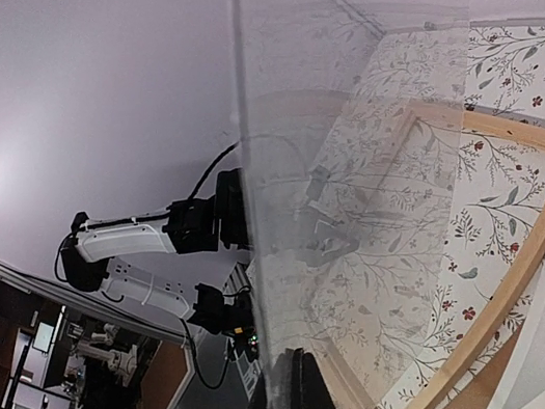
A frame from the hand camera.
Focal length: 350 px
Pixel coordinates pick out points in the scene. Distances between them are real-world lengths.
Checking: how far is the spot at [23, 383] from the spot at [541, 288]?
=> Roughly 4445mm in a straight line.
Need depth of the spot at [541, 288] from the camera.
=> About 291mm from the camera.
Depth ordering question: the spot at [219, 185] in front of the spot at [49, 140] relative to the camera? (Y/N)
=> Y.
Less than 400mm between the lens and the spot at [236, 357]? (Y/N)
=> N.
In terms of depth, which comes first from the camera: the spot at [467, 334] or the spot at [482, 406]?
=> The spot at [482, 406], it seems.
Are the camera and the spot at [23, 383] less than 6400mm apart? (Y/N)
=> Y.
